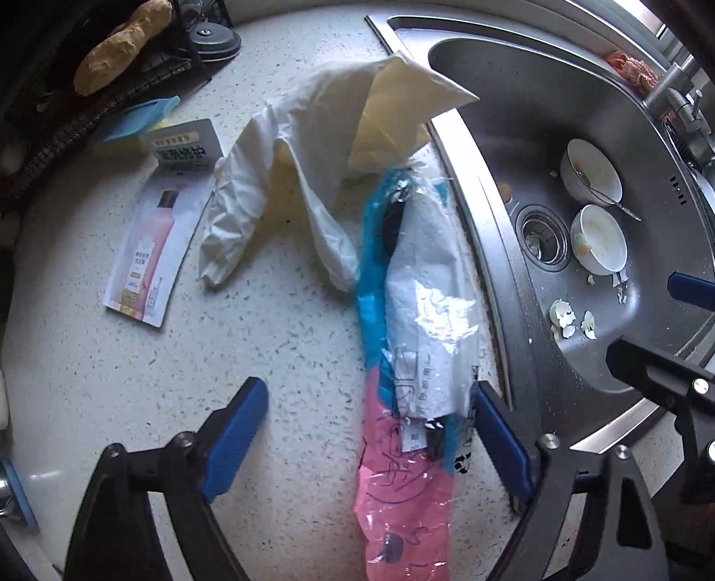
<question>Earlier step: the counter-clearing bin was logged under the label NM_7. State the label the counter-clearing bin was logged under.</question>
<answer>NM_7</answer>
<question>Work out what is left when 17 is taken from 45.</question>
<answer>28</answer>
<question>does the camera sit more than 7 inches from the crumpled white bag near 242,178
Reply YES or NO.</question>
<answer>NO</answer>
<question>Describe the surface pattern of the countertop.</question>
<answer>It is pale with small scattered speckles.</answer>
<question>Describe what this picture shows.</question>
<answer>A kitchen counter holds plastic packaging and a flat sachet beside a metal sink with dirty bowls, with dark gripper fingers at the edges.</answer>
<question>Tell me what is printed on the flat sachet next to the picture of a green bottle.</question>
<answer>The pictured bottle is pink, not green.</answer>
